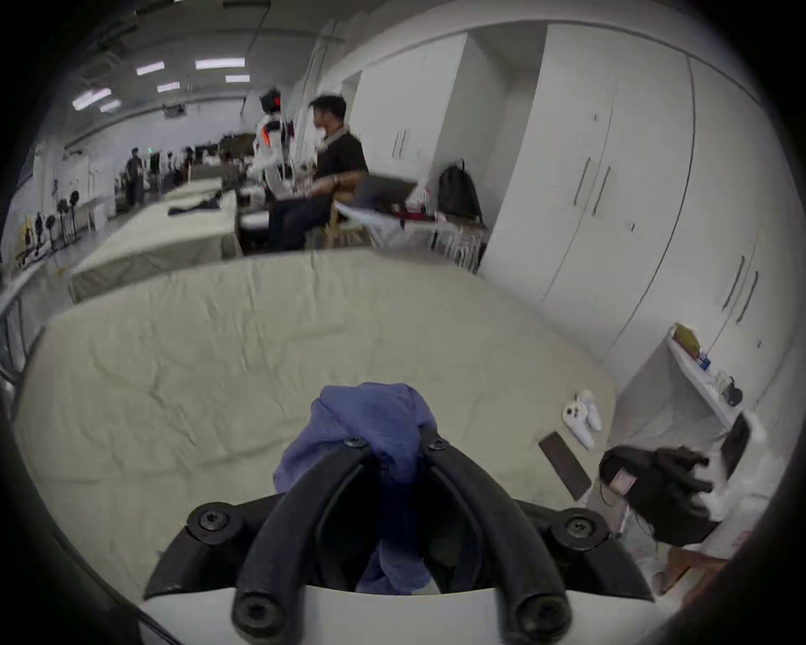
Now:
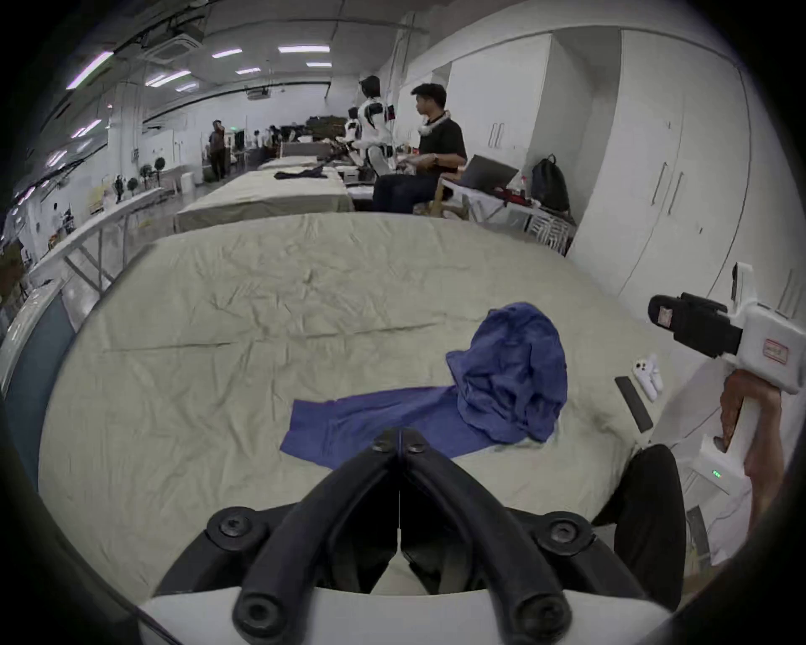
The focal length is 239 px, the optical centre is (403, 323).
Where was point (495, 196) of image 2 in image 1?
[392, 216]
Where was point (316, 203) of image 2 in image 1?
[199, 247]
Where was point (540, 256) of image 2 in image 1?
[443, 283]
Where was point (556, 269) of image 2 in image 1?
[463, 298]
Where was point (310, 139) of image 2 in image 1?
[219, 160]
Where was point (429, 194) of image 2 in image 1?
[324, 218]
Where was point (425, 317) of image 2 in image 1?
[271, 432]
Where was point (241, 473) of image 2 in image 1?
out of view
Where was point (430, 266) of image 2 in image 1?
[290, 339]
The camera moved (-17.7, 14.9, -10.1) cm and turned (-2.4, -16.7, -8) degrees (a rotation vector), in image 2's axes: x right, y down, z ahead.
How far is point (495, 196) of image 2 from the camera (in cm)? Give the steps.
In image 1: (392, 216)
Lens distortion: too large to triangulate
Estimated depth ≈ 111.0 cm
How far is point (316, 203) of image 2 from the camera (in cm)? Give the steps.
In image 1: (199, 247)
Lens distortion: too large to triangulate
Estimated depth ≈ 121.1 cm
